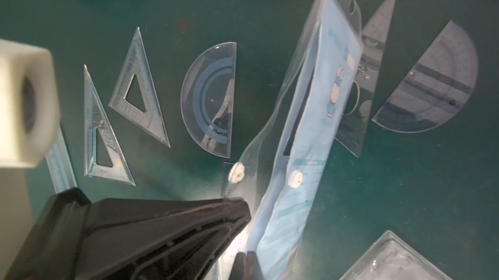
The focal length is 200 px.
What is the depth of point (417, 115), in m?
0.165
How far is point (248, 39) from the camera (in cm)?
18.8
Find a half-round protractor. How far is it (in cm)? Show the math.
Pixel: (208, 84)
Opposite edges: (180, 97), (233, 100)
Size in pixels = √((233 - 180)² + (100 - 97)²) = 53 px
Real size ≈ 5.7 cm
Depth = focal length × real size / size in pixels = 200 × 5.7 / 53 = 21.5 cm
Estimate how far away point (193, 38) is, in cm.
19.9
